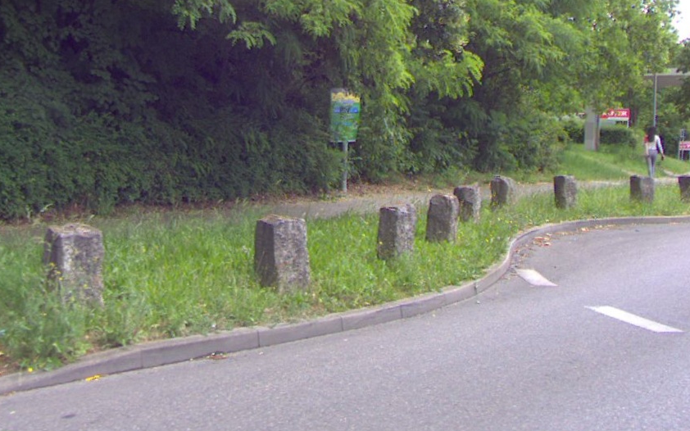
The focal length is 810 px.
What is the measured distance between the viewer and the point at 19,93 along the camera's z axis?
977cm

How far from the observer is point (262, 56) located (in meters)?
13.5

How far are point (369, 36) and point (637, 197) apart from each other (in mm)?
8596

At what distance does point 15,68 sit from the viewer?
10.3 meters

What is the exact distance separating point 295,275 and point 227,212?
121 inches

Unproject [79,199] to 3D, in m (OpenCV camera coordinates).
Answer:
(-3.49, -0.18, 10.27)

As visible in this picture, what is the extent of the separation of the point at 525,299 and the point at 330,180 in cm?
829

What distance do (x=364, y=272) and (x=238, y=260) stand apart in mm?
1107

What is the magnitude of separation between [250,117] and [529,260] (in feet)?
17.1

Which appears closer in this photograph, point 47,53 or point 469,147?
point 47,53

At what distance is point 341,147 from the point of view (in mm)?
15818

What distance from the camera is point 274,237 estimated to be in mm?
6787

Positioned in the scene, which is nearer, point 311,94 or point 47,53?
point 47,53

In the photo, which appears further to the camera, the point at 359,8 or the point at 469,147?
the point at 469,147

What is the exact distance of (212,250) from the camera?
7408mm

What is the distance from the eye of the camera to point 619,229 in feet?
45.9

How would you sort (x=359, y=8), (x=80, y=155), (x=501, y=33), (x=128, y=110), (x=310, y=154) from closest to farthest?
(x=359, y=8) → (x=80, y=155) → (x=128, y=110) → (x=310, y=154) → (x=501, y=33)

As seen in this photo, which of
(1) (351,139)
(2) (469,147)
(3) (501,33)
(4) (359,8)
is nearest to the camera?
(4) (359,8)

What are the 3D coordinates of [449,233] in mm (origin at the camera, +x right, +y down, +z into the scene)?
(1223, 191, 10241)

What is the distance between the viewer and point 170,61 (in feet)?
40.7

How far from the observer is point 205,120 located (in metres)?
12.2

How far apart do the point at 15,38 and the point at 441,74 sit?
6.62m

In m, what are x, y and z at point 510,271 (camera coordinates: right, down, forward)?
(1.78, 0.58, 9.48)
